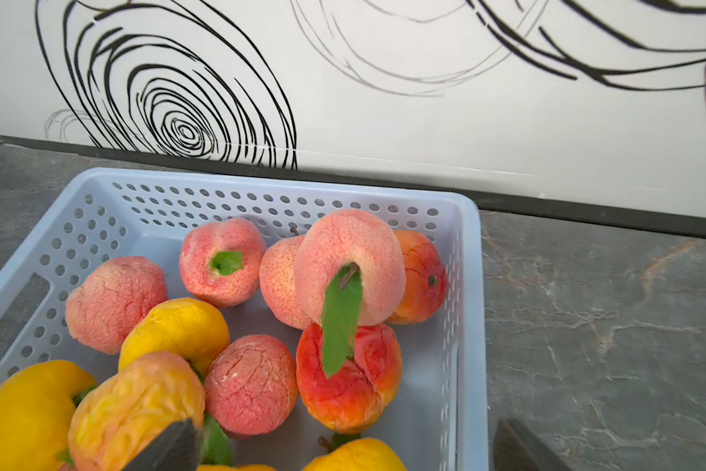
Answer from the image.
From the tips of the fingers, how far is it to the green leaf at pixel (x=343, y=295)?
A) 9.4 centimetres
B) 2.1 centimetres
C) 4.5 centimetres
A
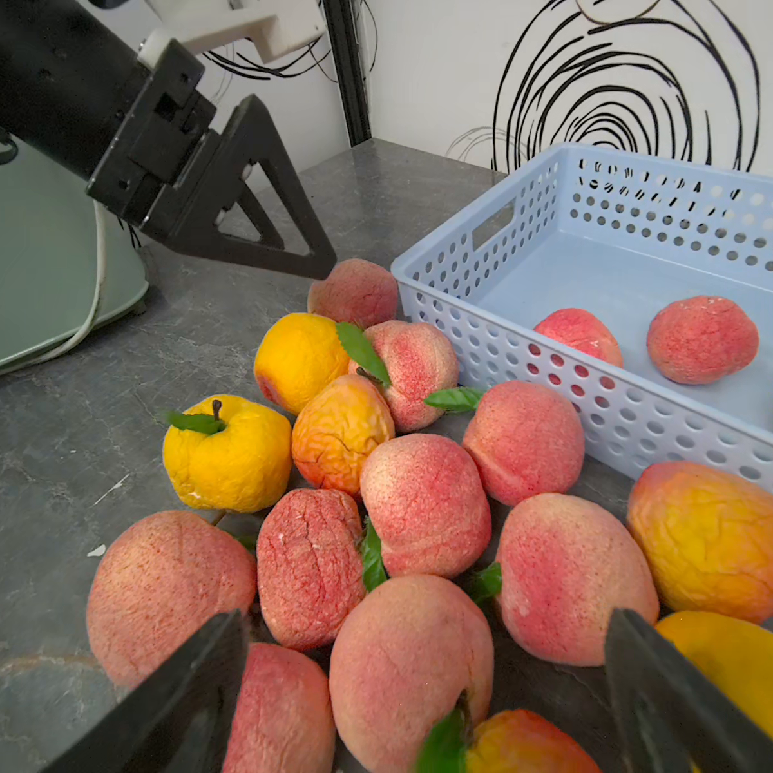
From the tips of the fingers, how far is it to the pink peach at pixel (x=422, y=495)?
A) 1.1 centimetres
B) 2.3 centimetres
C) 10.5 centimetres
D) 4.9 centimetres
C
